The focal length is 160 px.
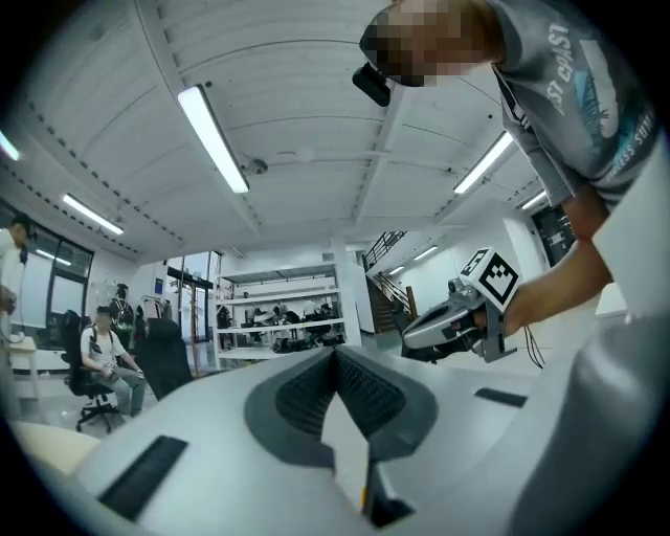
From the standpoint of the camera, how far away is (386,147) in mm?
1504

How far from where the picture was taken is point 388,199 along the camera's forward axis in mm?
2748

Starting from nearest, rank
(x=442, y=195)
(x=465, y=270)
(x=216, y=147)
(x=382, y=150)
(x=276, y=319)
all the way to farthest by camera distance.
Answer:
(x=465, y=270) → (x=216, y=147) → (x=382, y=150) → (x=276, y=319) → (x=442, y=195)

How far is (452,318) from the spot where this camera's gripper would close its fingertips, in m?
0.160

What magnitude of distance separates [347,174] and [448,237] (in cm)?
427.7

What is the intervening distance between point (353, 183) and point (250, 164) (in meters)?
1.514

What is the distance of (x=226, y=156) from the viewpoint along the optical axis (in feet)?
3.658

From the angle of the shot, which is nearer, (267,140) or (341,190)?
(267,140)

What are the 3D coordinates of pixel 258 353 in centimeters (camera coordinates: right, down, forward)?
(-117.9, 133.2, 209.0)

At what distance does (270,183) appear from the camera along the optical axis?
79.60 inches

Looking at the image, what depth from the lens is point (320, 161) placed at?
71.18 inches

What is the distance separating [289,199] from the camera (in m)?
2.421

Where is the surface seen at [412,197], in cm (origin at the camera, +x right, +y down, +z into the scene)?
(151.3, -134.9, 273.4)

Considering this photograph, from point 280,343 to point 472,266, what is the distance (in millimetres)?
2636

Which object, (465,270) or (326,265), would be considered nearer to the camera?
(465,270)

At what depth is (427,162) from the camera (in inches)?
74.93

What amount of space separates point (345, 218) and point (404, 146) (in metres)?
1.803

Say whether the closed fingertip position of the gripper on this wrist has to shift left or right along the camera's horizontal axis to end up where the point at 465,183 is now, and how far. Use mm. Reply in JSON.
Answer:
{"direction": "right", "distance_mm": 1937}

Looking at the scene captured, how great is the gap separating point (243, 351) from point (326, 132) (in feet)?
10.859

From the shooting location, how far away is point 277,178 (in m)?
1.957

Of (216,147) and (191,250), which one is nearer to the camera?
(216,147)

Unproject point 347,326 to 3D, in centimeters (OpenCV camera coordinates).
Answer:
(18.3, 92.0, 233.2)

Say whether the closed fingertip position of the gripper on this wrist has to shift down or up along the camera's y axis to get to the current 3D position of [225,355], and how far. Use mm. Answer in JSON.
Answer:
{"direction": "down", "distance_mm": 1277}

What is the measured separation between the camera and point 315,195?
243.6 cm

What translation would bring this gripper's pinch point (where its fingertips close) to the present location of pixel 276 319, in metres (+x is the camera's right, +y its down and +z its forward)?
(-0.894, 0.760, 2.137)

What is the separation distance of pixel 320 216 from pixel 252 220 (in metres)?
1.291

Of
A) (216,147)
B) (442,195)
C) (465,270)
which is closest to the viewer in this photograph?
(465,270)
